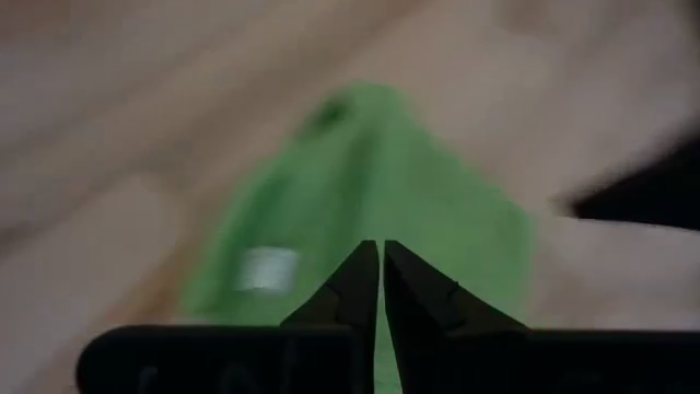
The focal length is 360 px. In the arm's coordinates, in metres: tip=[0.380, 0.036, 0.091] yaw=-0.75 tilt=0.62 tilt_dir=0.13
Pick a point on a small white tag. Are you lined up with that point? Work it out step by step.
Small white tag: at (268, 268)
Spot straight below the gripper: (300, 253)
Offset right in the picture ≈ -0.017 m
Offset up in the picture ≈ -0.008 m
Picture right, in the arm's axes = (cos(yaw), sin(yaw)) = (cos(-0.75), sin(-0.75)) = (0.732, -0.682)
Picture up, in the arm's axes = (-sin(yaw), cos(yaw)) = (0.682, 0.732)
Move = offset right × picture right + offset up × picture up = -0.017 × (0.732, -0.682) + (-0.008) × (0.682, 0.732) = (-0.018, 0.006) m
Goal = tip + move = (0.380, 0.036) + (-0.018, 0.006) = (0.362, 0.042) m
Distance to move = √((-0.018)² + 0.006²) = 0.019 m
Lined up (within 0.02 m)? 0.019 < 0.02, so yes
